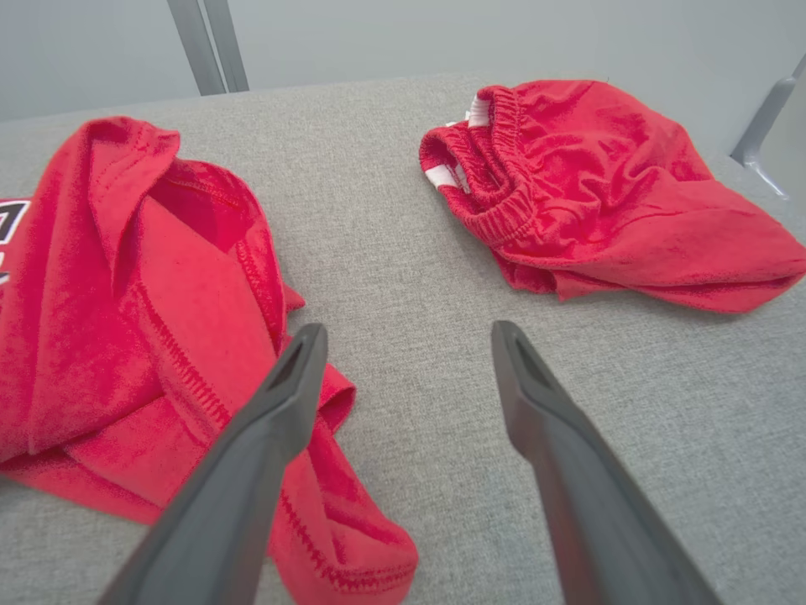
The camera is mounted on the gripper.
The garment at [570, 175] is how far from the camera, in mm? 223 mm.
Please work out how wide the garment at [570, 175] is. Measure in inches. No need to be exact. 7 in.
